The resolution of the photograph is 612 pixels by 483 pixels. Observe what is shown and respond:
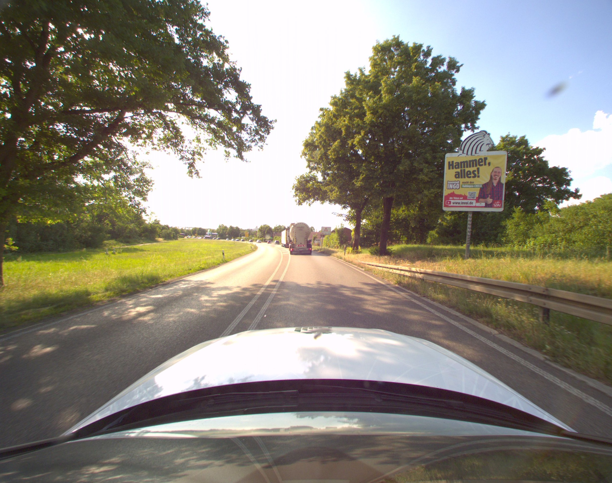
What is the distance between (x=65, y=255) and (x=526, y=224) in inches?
2201

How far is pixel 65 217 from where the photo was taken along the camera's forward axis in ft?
26.5

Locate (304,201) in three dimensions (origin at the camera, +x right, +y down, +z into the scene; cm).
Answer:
(-53, -328, 1970)

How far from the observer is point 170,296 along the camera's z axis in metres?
6.63

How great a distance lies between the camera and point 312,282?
8447 millimetres

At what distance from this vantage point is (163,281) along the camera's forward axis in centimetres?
980

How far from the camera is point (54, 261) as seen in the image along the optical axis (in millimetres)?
22401

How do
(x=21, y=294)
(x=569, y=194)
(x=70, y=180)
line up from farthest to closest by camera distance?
(x=569, y=194) → (x=70, y=180) → (x=21, y=294)

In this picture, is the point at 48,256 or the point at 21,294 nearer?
the point at 21,294

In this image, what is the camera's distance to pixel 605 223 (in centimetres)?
1590

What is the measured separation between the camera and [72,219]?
9102mm

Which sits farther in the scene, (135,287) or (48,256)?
(48,256)

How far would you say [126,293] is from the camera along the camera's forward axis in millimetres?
7489

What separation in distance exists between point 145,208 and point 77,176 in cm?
324

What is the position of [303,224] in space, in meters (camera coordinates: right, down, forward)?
(-0.81, -1.80, 26.40)

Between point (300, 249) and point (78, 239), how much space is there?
43307mm

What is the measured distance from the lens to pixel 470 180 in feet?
35.5

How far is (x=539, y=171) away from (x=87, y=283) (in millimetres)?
43841

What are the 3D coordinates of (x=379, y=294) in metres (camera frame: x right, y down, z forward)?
(1.94, 1.52, 6.44)

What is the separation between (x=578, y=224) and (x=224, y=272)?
2668 cm

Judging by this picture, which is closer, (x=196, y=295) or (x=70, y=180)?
(x=196, y=295)

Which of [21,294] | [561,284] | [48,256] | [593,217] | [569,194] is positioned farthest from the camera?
[569,194]

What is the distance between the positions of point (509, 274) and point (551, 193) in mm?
34979
